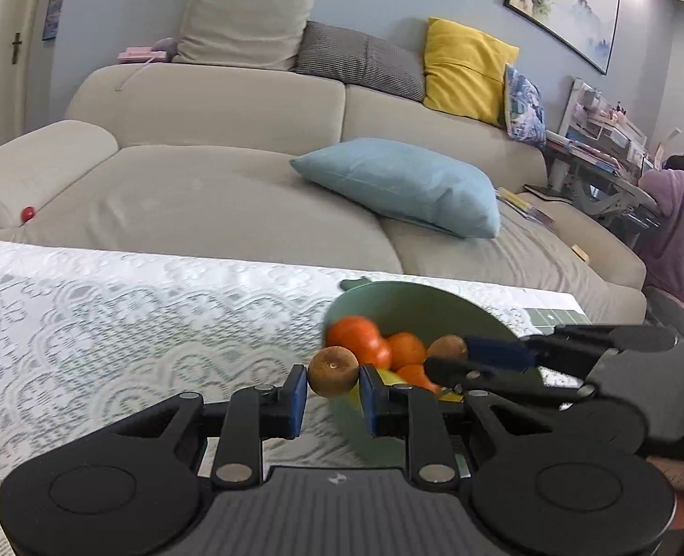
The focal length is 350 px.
Input: I need to know which is nearer the camera, point 196,503 or point 517,118.
Output: point 196,503
Input: Point 512,52 or point 171,86, which one's closer?
Output: point 171,86
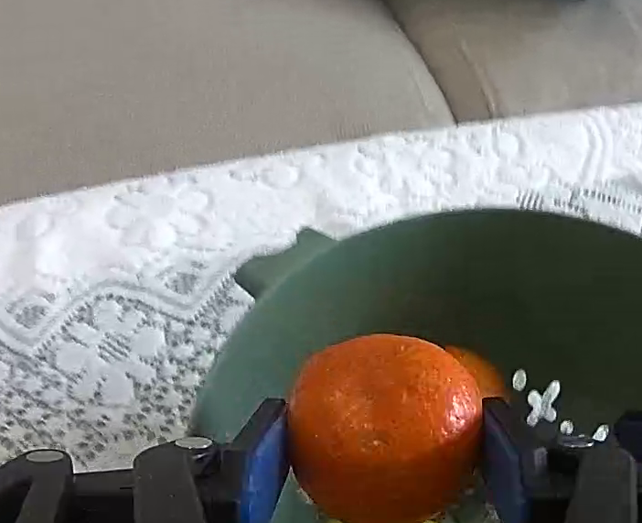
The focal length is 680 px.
Input: I need to know which is nearer the camera, point 393,361 or point 569,359.
Output: point 393,361
Input: Point 410,150 or point 397,308, which one's closer?
Output: point 397,308
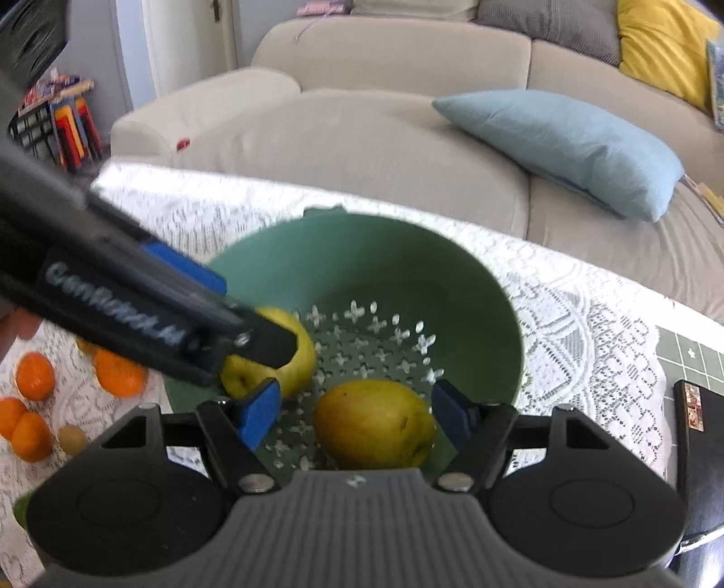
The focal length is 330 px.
Input: I need to know which is nearer the camera, point 395,194 or point 403,341.
Output: point 403,341
Input: Point 406,314 or point 89,178, which one's closer?
Output: point 406,314
